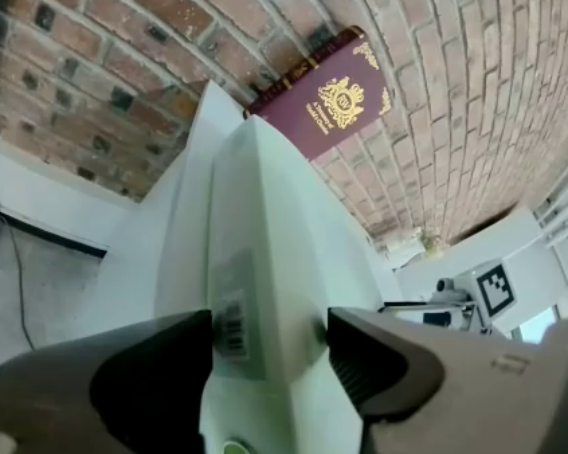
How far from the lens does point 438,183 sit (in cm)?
64.5

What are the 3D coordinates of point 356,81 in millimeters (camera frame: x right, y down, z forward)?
(115, -220, 257)

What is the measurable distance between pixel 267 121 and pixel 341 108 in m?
0.13

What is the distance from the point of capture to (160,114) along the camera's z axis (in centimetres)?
28.2

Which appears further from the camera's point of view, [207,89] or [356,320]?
[207,89]

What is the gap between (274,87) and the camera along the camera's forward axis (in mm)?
266

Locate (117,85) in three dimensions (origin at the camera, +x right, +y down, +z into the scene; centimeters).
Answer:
(-26.2, -22.1, 21.3)

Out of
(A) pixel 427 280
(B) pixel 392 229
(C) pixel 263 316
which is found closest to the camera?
(C) pixel 263 316

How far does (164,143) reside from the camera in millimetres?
333

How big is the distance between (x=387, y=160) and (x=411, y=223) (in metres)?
0.56

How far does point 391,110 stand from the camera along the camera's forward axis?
1.194 ft

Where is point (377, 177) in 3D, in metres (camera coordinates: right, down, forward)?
(0.279, -0.141, 0.562)

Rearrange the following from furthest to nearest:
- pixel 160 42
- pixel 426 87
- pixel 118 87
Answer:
pixel 426 87
pixel 118 87
pixel 160 42

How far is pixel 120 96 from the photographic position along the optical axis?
9.03 inches

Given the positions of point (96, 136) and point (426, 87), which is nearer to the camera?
point (96, 136)

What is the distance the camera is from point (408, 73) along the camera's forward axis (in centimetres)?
29.0

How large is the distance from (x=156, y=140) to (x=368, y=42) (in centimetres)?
39.5

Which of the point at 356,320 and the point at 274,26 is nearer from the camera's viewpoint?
the point at 356,320

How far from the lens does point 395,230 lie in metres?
0.80

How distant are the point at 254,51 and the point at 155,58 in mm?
150

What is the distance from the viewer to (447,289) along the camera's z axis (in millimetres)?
241

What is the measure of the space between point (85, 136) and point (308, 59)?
429 mm

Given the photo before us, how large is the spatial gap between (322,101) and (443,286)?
33.0 cm
